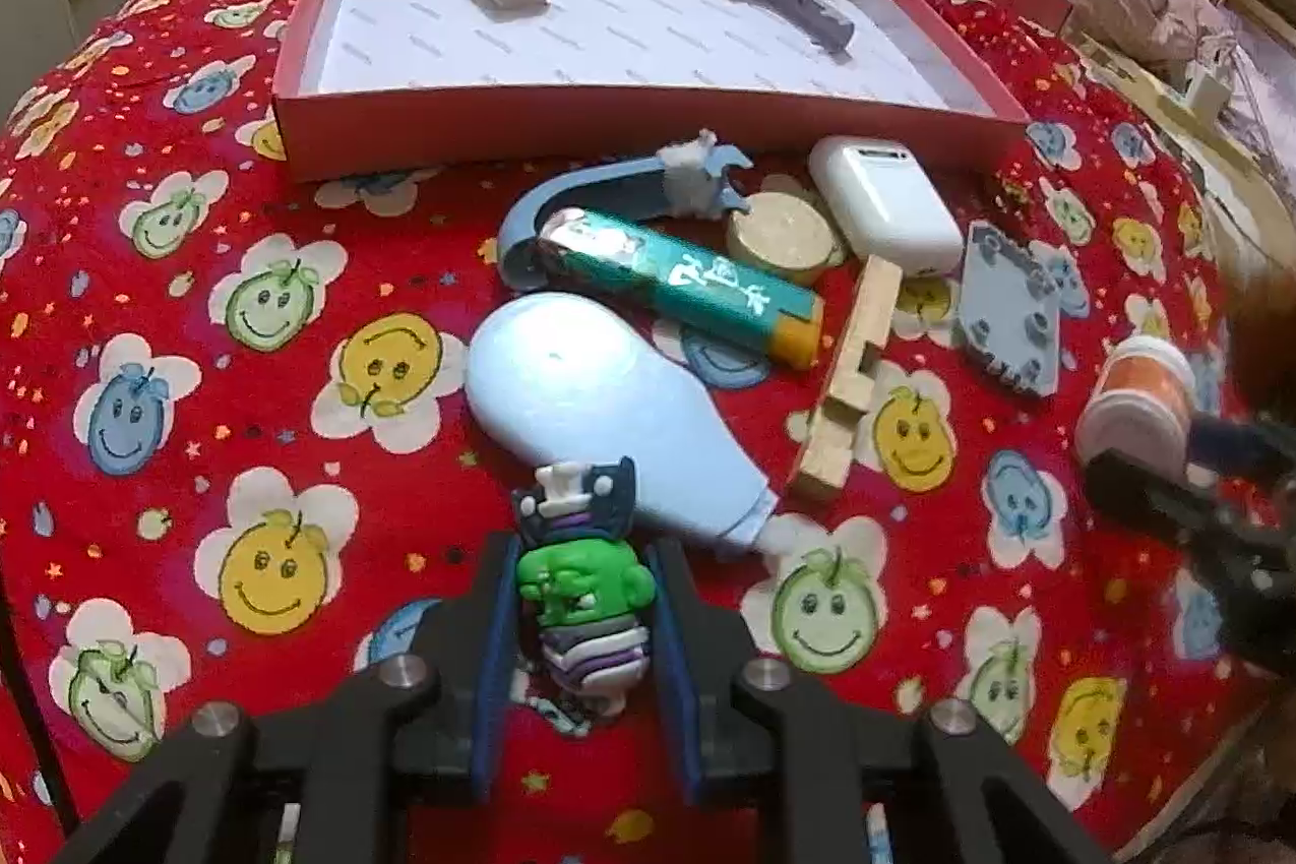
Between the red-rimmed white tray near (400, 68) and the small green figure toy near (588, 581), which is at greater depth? the red-rimmed white tray
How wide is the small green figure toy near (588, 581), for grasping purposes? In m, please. around 0.023 meters
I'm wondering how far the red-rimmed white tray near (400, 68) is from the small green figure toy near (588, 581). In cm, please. around 19.5 centimeters
